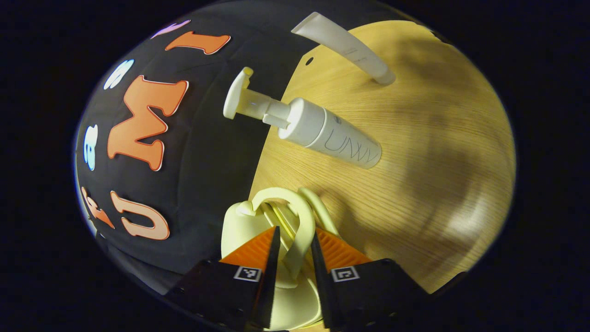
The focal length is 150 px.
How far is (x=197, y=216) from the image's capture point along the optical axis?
1.772ft

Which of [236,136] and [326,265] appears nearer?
[326,265]

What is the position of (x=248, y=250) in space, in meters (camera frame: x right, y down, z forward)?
(-0.037, 0.074, 0.098)

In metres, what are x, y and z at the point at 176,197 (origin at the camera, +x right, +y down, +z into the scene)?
(-0.500, 0.137, 0.469)

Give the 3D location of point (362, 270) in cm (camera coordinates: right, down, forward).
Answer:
(4.2, 7.1, 6.3)

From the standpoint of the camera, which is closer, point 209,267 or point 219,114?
point 209,267

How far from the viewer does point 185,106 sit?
1.240ft

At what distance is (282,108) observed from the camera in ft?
0.440

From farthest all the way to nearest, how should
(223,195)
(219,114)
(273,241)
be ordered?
(223,195)
(219,114)
(273,241)

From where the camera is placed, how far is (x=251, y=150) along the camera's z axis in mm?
610

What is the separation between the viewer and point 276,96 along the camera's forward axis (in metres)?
0.573

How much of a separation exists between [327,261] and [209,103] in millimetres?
585

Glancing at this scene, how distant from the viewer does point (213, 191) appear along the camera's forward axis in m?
0.563

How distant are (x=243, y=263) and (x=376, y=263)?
9.0 cm

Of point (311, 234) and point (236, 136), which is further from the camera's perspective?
point (236, 136)

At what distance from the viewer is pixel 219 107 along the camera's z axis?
0.448 m

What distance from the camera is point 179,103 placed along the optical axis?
1.202 feet

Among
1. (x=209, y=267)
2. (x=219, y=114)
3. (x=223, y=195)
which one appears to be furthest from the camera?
(x=223, y=195)

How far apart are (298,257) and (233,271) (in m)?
0.074

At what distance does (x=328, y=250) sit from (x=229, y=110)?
153mm

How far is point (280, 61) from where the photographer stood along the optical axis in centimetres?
50.1

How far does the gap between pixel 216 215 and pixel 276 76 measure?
2.522 feet

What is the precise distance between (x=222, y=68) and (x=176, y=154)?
0.425m
